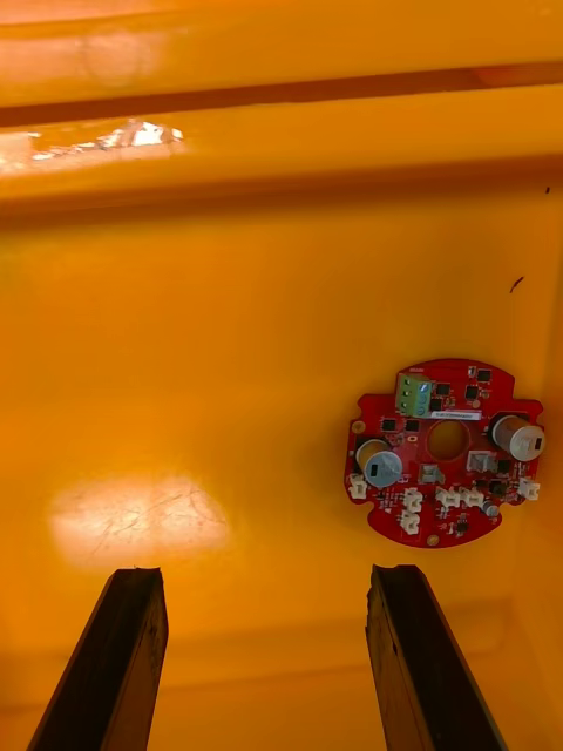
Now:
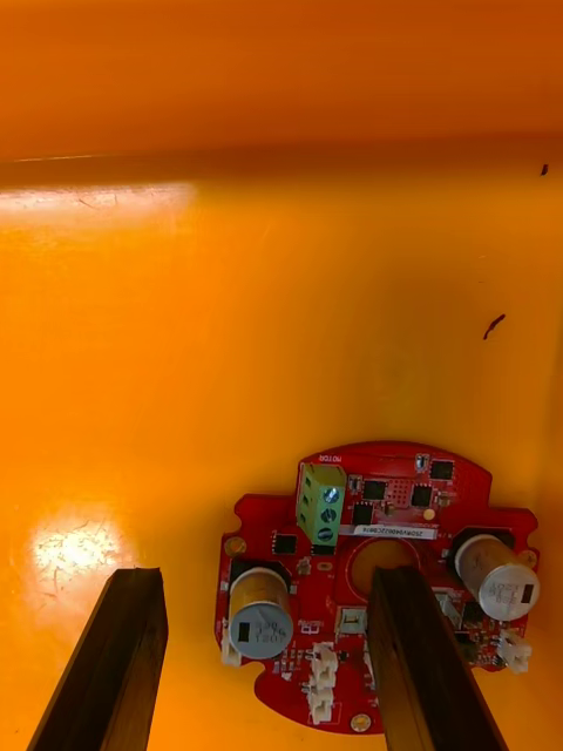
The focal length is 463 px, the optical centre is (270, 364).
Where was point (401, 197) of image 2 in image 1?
[464, 208]
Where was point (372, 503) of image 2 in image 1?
[441, 398]
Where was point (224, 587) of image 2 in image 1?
[351, 453]
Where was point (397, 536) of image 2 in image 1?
[456, 418]
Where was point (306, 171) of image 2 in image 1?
[410, 195]
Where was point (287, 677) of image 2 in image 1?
[388, 511]
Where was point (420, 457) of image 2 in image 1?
[470, 368]
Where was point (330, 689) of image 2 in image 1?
[417, 513]
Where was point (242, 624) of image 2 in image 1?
[373, 465]
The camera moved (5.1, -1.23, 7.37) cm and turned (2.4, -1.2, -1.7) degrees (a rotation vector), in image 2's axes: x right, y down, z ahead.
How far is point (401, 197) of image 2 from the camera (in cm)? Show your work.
Match in image 1: (464, 208)
Lens distortion: small
With the camera's turn undone = (464, 208) rotated by (-2.4, 1.2, 1.7) degrees = (477, 234)
Disparity in x = 477 − 401 = 76 px
Pixels from centre = 477 − 270 = 207 px
Depth = (focal length × move right − pixels from centre × move ahead) / disparity = (463 × 5.1 − 207 × 7.37) / 76 = (2361.3 − 1525.59) / 76 = 835.71 / 76 = 11.0 cm
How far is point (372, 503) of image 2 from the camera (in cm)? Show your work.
Match in image 1: (441, 398)
Lens distortion: small
With the camera's turn undone = (441, 398) rotated by (-2.4, 1.2, 1.7) degrees = (451, 423)
Disparity in y = 423 − 503 = -80 px
Pixels from centre = 423 − 364 = 59 px
Depth = (focal length × move down − pixels from centre × move ahead) / disparity = (463 × (-1.23) − 59 × 7.37) / (-80) = (-569.49 − 434.83) / (-80) = -1004.32 / (-80) = 12.6 cm
